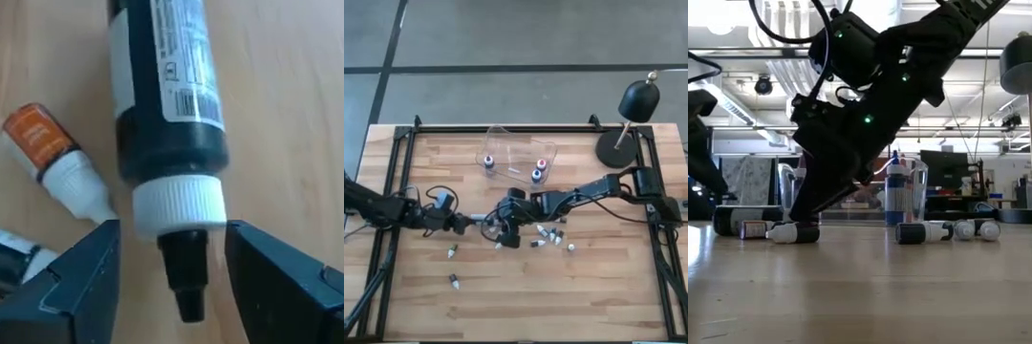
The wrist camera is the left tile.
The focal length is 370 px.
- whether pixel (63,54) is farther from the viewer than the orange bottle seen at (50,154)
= Yes.
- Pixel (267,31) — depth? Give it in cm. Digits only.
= 16
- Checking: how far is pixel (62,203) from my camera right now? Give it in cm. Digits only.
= 13
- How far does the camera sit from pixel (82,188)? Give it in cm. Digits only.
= 12
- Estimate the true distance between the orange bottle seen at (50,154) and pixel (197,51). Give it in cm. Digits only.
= 5
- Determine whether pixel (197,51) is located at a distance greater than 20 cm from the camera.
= No.
